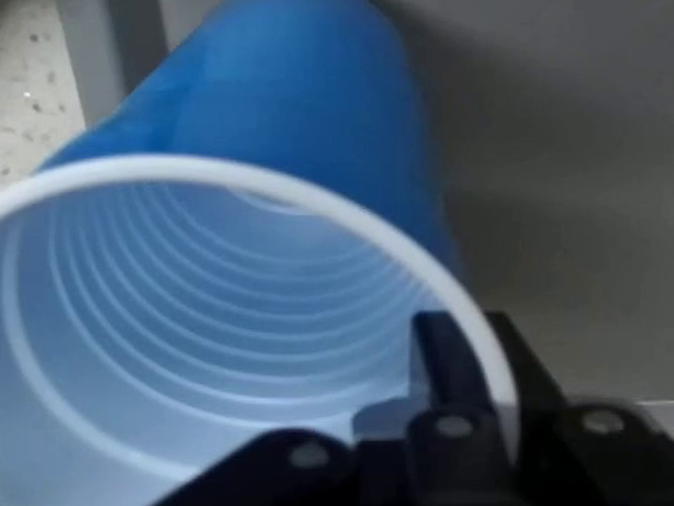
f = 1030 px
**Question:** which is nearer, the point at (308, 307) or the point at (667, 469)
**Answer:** The point at (667, 469)

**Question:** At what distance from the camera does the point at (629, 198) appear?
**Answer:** 27.2 centimetres

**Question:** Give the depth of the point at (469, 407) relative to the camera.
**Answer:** 13.3 centimetres

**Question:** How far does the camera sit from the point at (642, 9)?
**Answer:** 24.3 centimetres

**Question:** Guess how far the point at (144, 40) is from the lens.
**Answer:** 24.6 centimetres

